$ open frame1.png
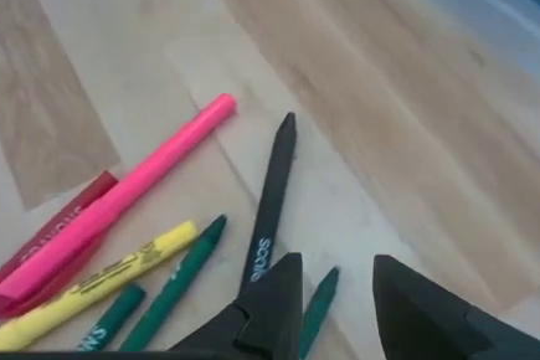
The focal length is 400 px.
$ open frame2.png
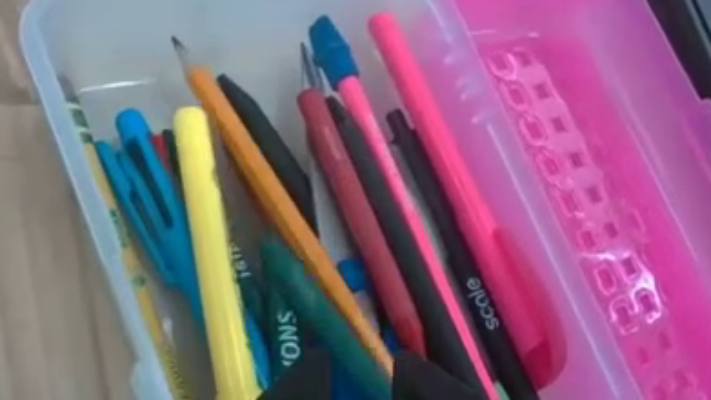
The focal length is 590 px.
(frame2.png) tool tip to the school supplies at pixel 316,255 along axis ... 5.4 centimeters
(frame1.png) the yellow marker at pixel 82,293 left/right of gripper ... left
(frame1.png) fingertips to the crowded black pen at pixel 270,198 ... 6.9 centimeters
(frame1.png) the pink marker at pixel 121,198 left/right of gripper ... left
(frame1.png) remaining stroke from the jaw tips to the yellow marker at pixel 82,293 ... 3.7 centimeters
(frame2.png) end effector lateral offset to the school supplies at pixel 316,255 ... left 0.7 centimeters
